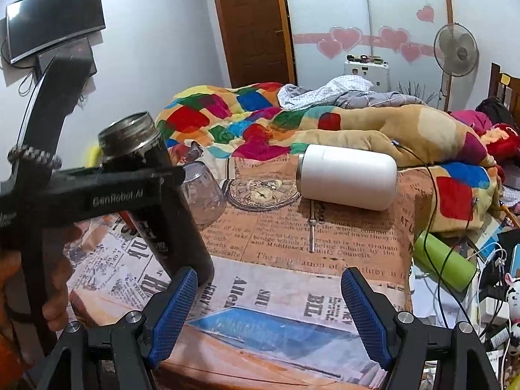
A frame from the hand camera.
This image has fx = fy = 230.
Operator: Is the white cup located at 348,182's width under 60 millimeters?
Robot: Nope
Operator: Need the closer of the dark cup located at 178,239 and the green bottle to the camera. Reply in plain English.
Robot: Of the dark cup located at 178,239 and the green bottle, the lower depth value goes to the dark cup.
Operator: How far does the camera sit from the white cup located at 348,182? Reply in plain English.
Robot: Judging by eye, the white cup located at 348,182 is 292 millimeters from the camera.
